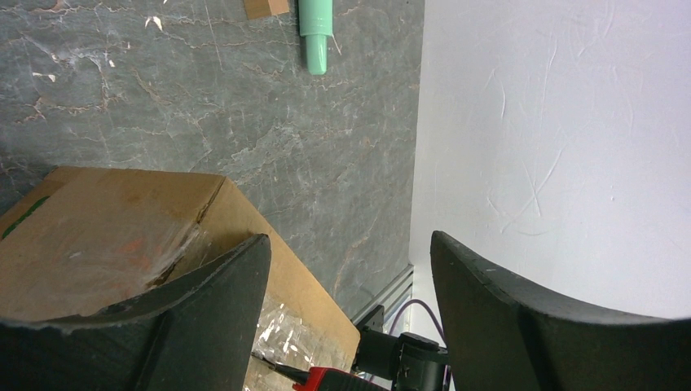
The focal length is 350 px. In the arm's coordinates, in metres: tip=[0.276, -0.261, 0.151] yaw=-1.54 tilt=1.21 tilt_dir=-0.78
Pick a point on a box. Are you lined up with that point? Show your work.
Box: pixel (108, 231)
Going straight down, the gripper lands at: (132, 208)
Gap right in the picture ≈ -0.058 m
Gap up in the picture ≈ 0.010 m (as if seen from straight overhead; perspective puts the point's pixel below the landing spot)
Picture right, in the arm's axes = (cos(yaw), sin(yaw)) = (cos(-1.54), sin(-1.54)) = (0.031, -1.000)
Picture up, in the arm's axes = (-sin(yaw), cos(yaw)) = (1.000, 0.031)
Move = gap right × picture right + gap up × picture up = -0.058 × (0.031, -1.000) + 0.010 × (1.000, 0.031) = (0.008, 0.058) m
Goal = tip + move = (0.276, -0.261) + (0.008, 0.058) = (0.284, -0.203) m
Length of the move = √(0.008² + 0.058²) = 0.059 m
Lined up (within 0.02 m)? 0.059 ≥ 0.02, so no
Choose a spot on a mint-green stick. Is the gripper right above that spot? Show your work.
Mint-green stick: pixel (315, 32)
Going straight down, the gripper lands at: (132, 208)
Gap right in the picture ≈ 0.175 m
Gap up in the picture ≈ 0.138 m
Picture right, in the arm's axes = (cos(yaw), sin(yaw)) = (cos(-1.54), sin(-1.54)) = (0.031, -1.000)
Picture up, in the arm's axes = (-sin(yaw), cos(yaw)) = (1.000, 0.031)
Move = gap right × picture right + gap up × picture up = 0.175 × (0.031, -1.000) + 0.138 × (1.000, 0.031) = (0.143, -0.171) m
Goal = tip + move = (0.276, -0.261) + (0.143, -0.171) = (0.419, -0.432) m
Length of the move = √(0.143² + (-0.171)²) = 0.223 m
Lined up (within 0.02 m)? 0.223 ≥ 0.02, so no
